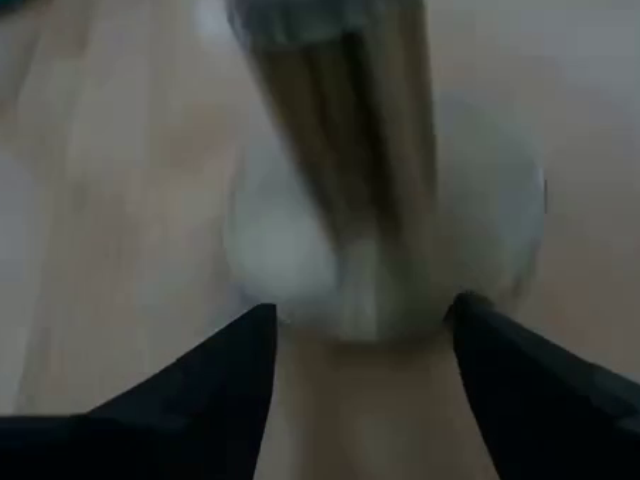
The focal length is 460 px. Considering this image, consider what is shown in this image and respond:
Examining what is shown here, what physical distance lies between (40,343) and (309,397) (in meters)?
0.102

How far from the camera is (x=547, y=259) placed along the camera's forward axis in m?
0.132

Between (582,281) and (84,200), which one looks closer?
(582,281)

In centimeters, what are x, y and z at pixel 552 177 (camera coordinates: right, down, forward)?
(7.6, -2.0, 14.9)

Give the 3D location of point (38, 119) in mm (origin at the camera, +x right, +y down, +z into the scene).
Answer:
(-158, -68, 257)

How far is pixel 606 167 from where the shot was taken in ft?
0.484

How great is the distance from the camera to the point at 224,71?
236 mm

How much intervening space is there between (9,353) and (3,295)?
0.030 meters

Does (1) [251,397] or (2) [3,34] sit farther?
(2) [3,34]

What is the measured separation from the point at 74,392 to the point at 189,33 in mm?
212

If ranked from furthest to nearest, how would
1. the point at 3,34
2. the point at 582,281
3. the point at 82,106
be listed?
the point at 3,34, the point at 82,106, the point at 582,281

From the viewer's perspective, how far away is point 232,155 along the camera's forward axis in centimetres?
19.5

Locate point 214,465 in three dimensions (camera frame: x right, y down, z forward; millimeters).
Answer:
(-15, 33, 66)

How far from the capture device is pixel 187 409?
0.198ft

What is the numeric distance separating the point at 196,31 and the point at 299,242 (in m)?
0.182

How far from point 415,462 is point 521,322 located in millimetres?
46

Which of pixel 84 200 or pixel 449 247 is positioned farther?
pixel 84 200

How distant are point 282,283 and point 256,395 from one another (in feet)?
0.204

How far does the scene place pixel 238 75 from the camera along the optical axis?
0.230 m

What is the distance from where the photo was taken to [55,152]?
9.17 inches

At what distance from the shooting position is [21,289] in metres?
0.180

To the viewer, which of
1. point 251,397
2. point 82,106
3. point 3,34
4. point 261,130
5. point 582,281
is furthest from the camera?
point 3,34

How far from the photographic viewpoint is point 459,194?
14.8cm
